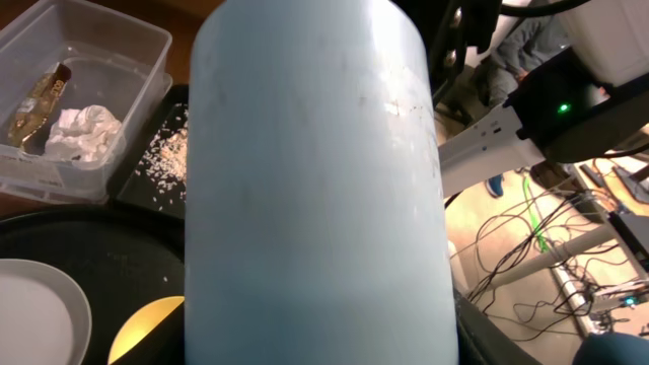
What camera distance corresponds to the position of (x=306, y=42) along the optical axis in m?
0.07

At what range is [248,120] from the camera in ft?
0.21

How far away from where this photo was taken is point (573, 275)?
2.15 m

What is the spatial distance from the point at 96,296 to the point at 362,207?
0.46m

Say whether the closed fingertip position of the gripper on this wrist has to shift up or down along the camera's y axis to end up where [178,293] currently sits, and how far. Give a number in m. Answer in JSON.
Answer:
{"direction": "down", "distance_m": 0.114}

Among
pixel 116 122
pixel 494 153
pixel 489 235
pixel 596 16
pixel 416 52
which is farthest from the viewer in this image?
pixel 489 235

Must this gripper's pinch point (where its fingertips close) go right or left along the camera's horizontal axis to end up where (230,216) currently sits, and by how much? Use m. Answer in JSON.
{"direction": "left", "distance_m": 0.017}

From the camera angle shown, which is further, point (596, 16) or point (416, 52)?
point (596, 16)

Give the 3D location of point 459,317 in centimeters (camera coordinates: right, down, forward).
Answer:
(2.9, 2.9, 7.0)

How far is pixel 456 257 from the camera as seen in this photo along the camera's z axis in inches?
74.06

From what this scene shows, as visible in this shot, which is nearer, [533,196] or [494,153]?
[494,153]

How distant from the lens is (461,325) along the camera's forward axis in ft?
0.22

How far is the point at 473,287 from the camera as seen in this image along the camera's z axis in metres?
1.79

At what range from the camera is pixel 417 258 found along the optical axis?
0.210ft

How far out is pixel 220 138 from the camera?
67 millimetres

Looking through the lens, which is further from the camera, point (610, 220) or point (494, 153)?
point (610, 220)

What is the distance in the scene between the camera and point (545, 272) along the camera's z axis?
207.2 centimetres

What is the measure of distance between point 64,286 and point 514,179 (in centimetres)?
289.2

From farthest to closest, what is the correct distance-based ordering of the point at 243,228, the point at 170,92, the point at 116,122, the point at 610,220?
the point at 610,220
the point at 170,92
the point at 116,122
the point at 243,228

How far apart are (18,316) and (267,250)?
1.527 ft

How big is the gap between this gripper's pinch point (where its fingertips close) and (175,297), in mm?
364

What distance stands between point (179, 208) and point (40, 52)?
12.97 inches

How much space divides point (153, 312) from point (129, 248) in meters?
0.11

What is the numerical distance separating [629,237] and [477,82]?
1.62 meters

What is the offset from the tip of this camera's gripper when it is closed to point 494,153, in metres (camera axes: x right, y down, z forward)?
(0.178, -0.064, 0.247)

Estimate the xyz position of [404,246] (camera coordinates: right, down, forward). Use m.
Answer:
(0.015, 0.012, 0.063)

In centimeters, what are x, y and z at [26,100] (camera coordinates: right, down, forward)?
(-44.1, -12.1, 48.2)
